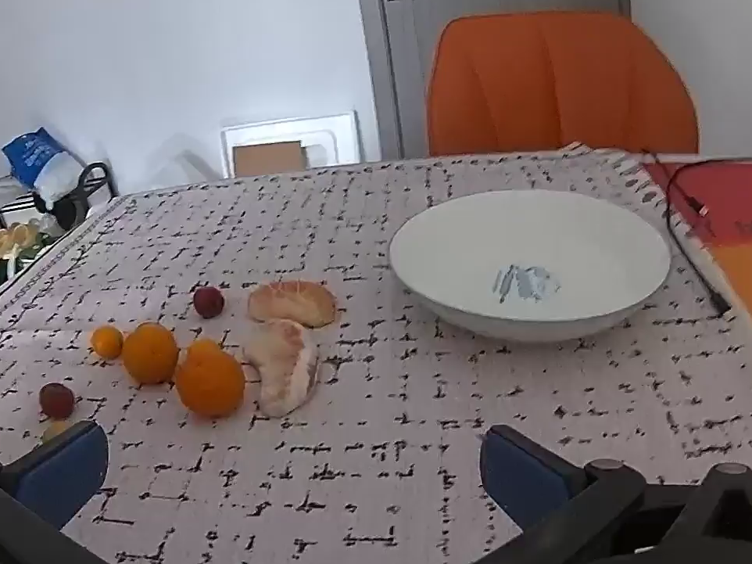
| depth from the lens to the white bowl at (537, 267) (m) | 0.425 |
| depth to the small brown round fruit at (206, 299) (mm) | 452 |
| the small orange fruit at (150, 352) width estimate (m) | 0.040 |
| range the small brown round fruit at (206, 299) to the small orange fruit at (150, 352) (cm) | 8.5 |
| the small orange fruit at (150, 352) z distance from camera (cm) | 37.9 |
